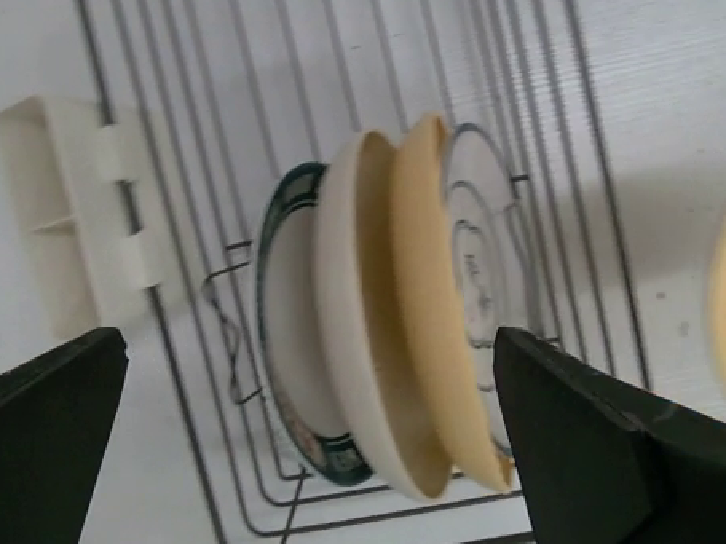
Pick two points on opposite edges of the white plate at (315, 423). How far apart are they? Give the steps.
True size ≈ 14.9 cm
Opposite edges: (280, 183), (324, 476)
Size in pixels = √((324 − 280)² + (476 − 183)²) = 296 px
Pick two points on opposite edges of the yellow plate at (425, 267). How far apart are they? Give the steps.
True size ≈ 15.5 cm
Opposite edges: (407, 135), (473, 477)
Size in pixels = √((473 − 407)² + (477 − 135)²) = 348 px
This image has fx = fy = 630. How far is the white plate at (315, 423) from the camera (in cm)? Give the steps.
Distance = focal length × true size ÷ size in pixels = 630 × 14.9 ÷ 296 = 31.7 cm
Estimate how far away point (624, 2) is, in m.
0.405
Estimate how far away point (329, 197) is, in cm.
27.6
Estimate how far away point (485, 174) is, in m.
0.371
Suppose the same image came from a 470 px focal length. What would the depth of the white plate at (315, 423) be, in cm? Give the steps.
Distance = focal length × true size ÷ size in pixels = 470 × 14.9 ÷ 296 = 23.7 cm
